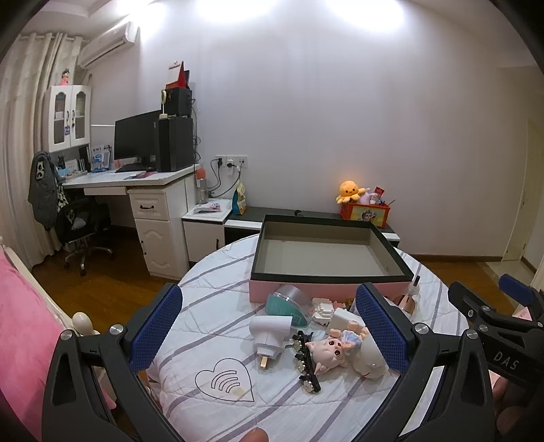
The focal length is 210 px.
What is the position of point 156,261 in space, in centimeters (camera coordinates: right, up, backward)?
(-78.3, -27.0, -132.4)

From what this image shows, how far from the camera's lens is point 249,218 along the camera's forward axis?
143.4 centimetres

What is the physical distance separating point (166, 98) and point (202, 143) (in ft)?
1.58

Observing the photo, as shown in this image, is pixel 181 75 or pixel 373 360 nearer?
pixel 373 360

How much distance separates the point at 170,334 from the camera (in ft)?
0.80

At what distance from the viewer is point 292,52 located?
1.14 metres

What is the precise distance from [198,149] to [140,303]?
1.21 metres

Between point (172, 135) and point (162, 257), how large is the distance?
2.688ft

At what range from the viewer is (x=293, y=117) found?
1349 millimetres

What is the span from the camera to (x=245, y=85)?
1284mm

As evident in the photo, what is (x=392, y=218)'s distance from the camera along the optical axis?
1.54m

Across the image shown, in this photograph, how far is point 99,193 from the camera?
45.02 inches

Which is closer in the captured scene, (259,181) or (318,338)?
(318,338)

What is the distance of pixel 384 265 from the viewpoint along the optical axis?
399 millimetres

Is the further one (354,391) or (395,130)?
(395,130)

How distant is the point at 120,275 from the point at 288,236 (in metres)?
1.50

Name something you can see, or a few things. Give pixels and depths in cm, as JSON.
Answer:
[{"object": "doll", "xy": [328, 350], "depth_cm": 20.6}, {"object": "white plug", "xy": [270, 332], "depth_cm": 22.5}, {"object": "hair clip", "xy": [306, 362], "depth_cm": 20.9}]

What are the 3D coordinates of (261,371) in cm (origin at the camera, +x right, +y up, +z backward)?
(-0.7, -17.6, -20.6)
